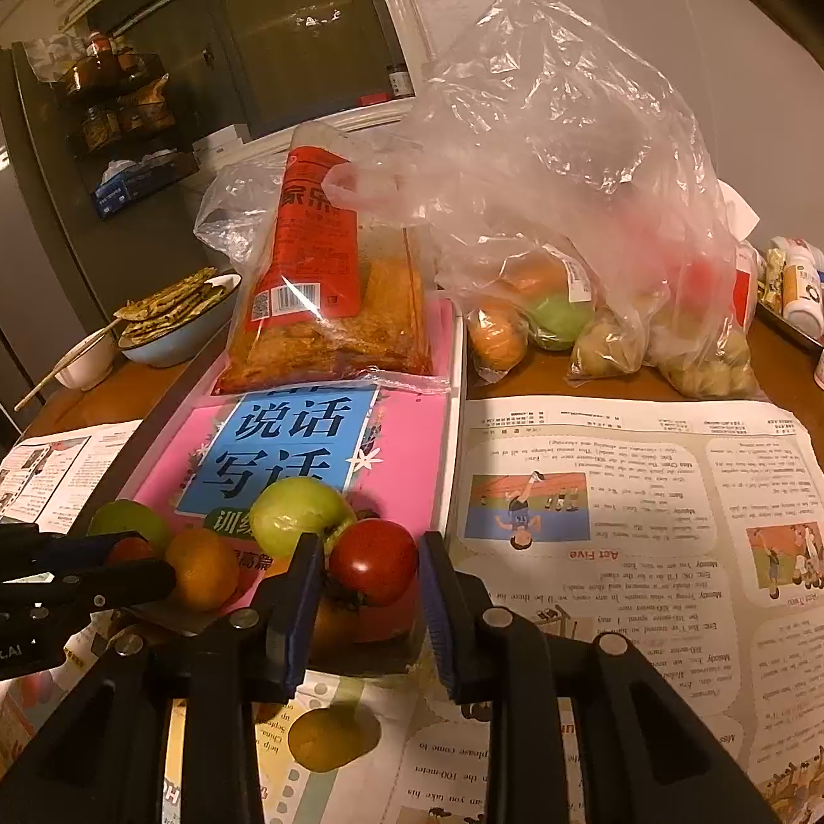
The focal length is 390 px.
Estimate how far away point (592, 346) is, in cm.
22.3
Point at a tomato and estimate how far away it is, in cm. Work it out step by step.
Location: (373, 561)
Endpoints: (343, 533), (409, 586)
Span in pixels = sqrt((409 - 343)**2 + (586 - 533)**2) = 85 px
Physical span ~ 2.4 cm
Distance = focal length * physical span / span in pixels = 390 * 2.4 / 85 = 11.0 cm
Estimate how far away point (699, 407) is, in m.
0.186
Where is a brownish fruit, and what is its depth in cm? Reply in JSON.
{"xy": [204, 565], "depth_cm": 15.3}
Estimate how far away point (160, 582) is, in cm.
13.8
